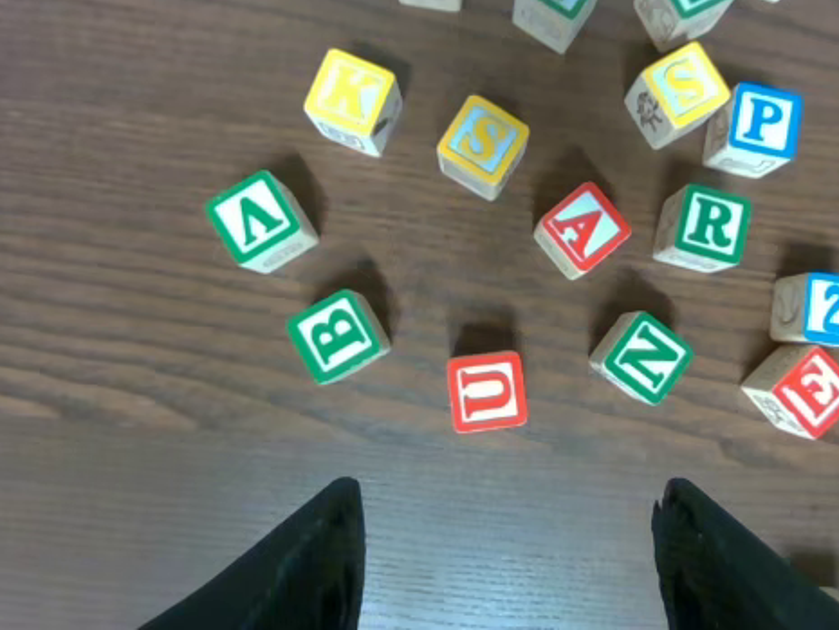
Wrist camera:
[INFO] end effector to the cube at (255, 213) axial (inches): 6.3
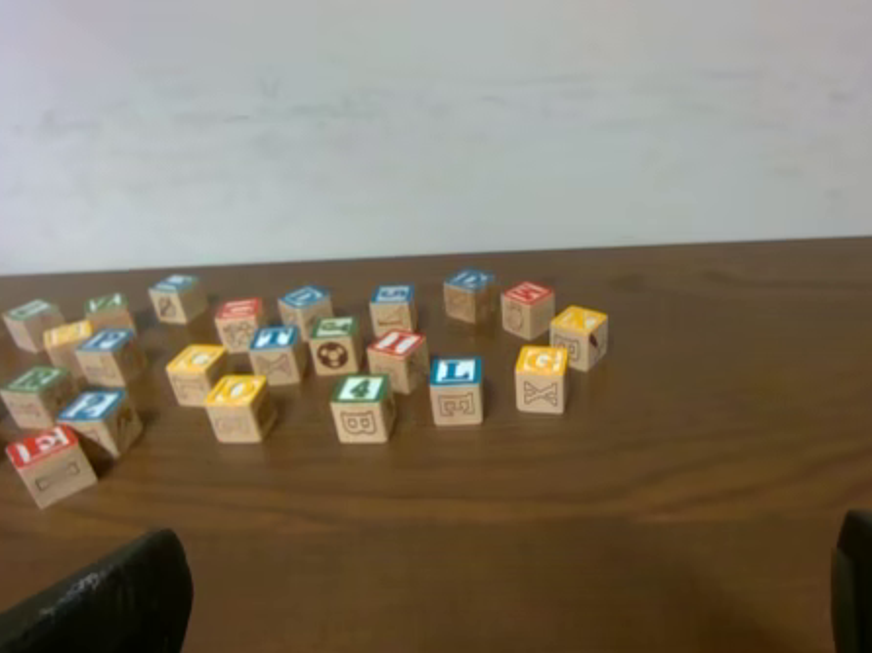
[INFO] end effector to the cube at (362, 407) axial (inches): 9.9
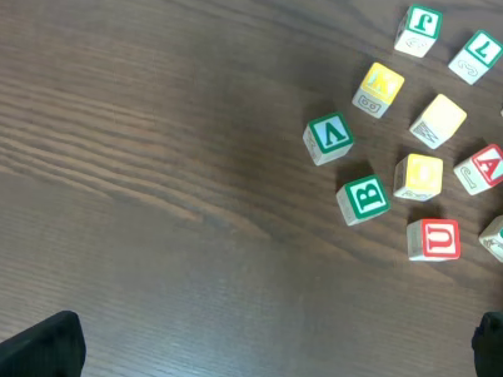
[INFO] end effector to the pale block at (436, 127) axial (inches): 10.3
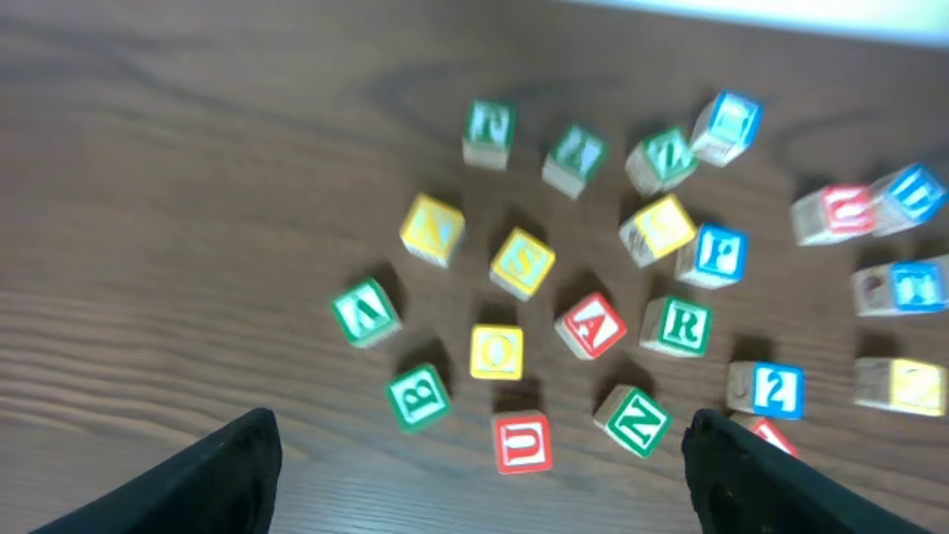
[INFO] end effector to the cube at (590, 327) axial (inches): 6.8
